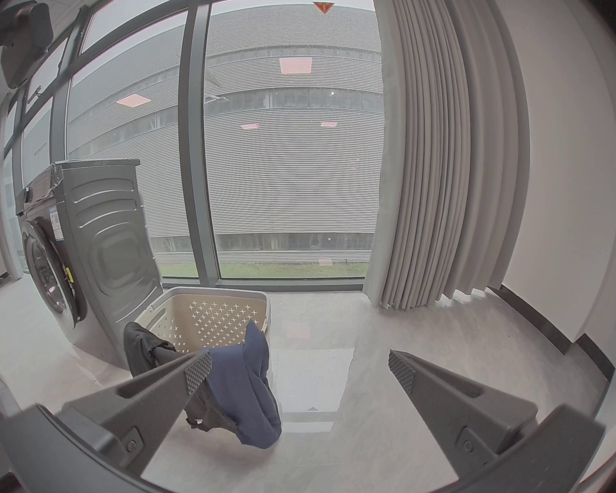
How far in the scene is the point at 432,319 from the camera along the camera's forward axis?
2.991 ft

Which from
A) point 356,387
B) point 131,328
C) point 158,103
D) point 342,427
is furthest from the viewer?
point 158,103

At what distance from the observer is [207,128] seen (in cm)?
91.8

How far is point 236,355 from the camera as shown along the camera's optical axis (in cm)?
32.6

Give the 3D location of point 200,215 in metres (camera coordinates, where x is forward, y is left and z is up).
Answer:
(0.976, 0.596, 0.179)

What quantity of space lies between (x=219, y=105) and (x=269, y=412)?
4.482 ft

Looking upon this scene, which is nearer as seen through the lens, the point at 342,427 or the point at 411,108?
the point at 342,427

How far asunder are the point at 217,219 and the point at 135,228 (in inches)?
20.29

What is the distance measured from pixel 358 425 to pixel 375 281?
0.68 metres

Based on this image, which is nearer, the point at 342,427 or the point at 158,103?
the point at 342,427

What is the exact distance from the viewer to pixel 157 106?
2.645 ft

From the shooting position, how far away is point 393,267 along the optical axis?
36.05 inches

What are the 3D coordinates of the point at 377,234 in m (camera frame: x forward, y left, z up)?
(0.963, -0.356, 0.062)

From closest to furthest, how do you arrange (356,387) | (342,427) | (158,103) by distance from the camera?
(342,427) < (356,387) < (158,103)

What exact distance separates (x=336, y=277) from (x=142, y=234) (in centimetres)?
112.6

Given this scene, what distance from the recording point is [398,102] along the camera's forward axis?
26.52 inches

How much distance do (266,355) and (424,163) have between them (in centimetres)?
93.5

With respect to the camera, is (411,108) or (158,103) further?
(158,103)

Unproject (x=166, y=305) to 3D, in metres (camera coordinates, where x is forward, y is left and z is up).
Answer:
(0.519, 0.464, -0.191)

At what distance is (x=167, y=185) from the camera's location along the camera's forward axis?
982 millimetres

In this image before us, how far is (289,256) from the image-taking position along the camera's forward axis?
120.4 centimetres

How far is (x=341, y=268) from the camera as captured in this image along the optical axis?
1249 millimetres

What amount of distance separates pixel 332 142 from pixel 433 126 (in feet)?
1.70
